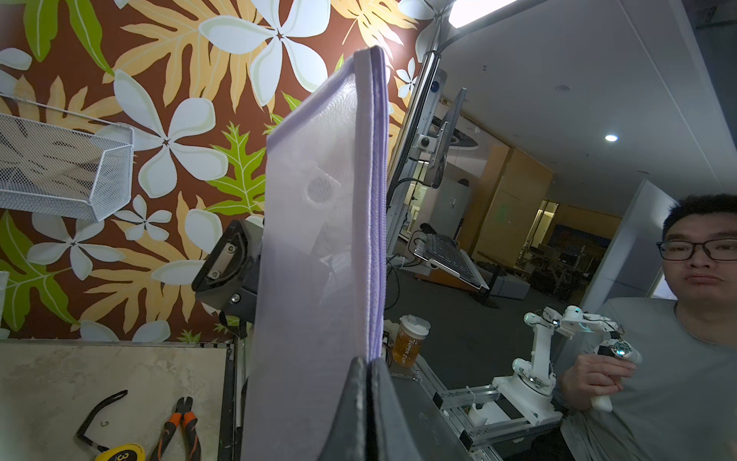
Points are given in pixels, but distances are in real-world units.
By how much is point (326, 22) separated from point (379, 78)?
23.97 inches

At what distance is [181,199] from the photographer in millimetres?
569

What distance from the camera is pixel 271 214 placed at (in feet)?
0.544

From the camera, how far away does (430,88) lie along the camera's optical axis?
710mm

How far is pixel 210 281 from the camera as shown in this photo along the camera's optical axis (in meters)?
0.198

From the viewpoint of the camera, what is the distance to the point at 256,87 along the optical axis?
1.836 feet

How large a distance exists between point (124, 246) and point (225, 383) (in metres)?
0.354

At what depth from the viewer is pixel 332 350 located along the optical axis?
106mm

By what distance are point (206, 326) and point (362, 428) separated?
76.4 cm

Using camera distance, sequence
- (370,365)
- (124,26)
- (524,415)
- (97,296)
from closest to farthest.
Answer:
1. (370,365)
2. (124,26)
3. (97,296)
4. (524,415)

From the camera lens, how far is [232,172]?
0.591 meters

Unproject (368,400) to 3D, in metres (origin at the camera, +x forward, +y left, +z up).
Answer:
(0.079, -0.001, -0.049)

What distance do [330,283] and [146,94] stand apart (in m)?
0.619

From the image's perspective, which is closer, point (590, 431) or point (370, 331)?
point (370, 331)

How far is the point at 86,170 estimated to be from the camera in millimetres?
496

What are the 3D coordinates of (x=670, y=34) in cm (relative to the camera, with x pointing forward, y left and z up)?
(198.3, -233.6, 139.3)

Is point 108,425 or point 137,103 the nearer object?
point 108,425

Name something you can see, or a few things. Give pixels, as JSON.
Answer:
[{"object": "yellow tape measure", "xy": [119, 453]}]
